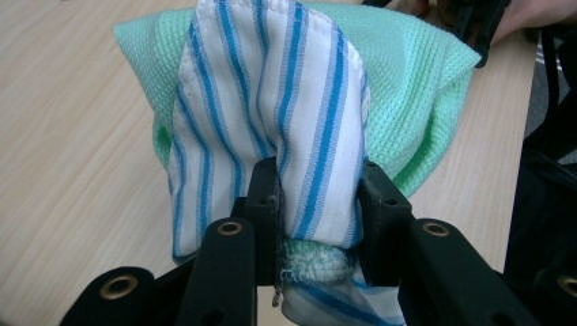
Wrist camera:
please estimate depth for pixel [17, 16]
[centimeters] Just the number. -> 31.2
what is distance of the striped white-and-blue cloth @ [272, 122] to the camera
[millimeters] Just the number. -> 87
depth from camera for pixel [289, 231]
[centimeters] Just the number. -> 8.3
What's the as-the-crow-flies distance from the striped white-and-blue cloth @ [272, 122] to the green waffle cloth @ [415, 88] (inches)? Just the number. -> 2.3
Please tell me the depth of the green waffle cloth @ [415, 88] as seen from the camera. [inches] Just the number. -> 4.3
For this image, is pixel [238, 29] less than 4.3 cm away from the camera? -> No
